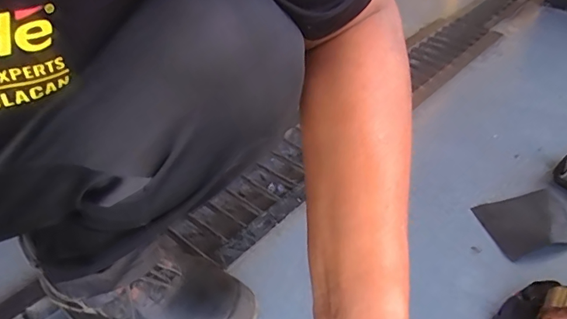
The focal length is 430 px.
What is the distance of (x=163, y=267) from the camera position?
55.2cm

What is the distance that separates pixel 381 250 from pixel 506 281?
45.3 cm

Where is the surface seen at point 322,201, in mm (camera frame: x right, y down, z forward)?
(24, 27, 270)

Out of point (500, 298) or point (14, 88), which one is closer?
point (14, 88)

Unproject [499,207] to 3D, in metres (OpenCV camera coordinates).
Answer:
(0.353, 0.079, 0.684)

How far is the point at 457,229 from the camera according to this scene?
685mm

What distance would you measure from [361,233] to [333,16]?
0.158 metres

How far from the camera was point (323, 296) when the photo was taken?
24.7cm

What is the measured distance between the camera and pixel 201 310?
0.526 m

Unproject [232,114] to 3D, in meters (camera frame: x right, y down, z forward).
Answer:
(-0.029, -0.026, 0.251)

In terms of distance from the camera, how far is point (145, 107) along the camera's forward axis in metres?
0.241

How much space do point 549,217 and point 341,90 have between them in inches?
21.29

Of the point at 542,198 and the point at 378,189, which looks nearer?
the point at 378,189

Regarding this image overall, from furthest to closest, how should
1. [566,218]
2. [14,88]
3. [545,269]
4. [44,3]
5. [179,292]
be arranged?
[566,218] → [545,269] → [179,292] → [14,88] → [44,3]

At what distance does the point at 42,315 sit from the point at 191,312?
24.1 centimetres

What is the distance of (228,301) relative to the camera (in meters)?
0.532

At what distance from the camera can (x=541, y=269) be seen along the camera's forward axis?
0.590 meters

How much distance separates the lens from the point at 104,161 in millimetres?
259

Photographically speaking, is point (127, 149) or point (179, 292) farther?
point (179, 292)

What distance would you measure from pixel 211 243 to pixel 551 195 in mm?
572

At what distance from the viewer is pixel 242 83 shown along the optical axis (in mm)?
246

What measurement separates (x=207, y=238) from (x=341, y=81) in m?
0.449

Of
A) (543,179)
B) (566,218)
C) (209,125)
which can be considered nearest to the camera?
(209,125)
